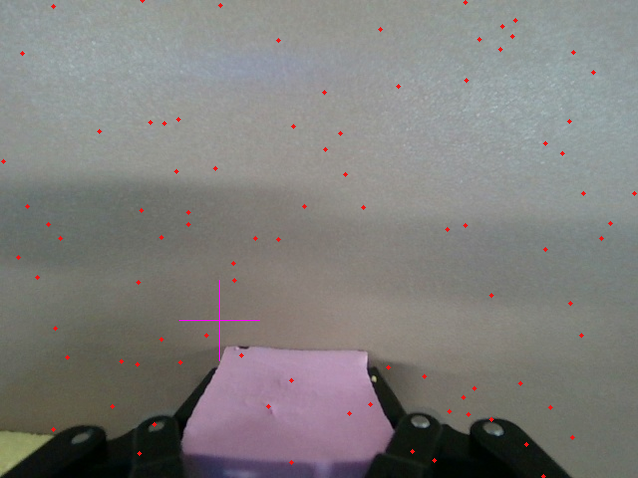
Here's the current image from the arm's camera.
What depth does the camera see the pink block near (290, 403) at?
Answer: Approximately 124 millimeters.
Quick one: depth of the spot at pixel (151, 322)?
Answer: Looks like 155 millimeters.
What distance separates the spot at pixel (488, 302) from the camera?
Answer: It's about 153 millimeters away.
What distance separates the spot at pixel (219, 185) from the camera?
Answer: Roughly 144 millimeters from the viewpoint.
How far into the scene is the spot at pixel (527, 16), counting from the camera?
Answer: Somewhere near 132 millimeters.
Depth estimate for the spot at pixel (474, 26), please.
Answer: 133 millimeters, roughly.
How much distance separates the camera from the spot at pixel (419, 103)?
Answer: About 138 millimeters.
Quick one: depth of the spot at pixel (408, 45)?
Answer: It's 134 millimeters away.
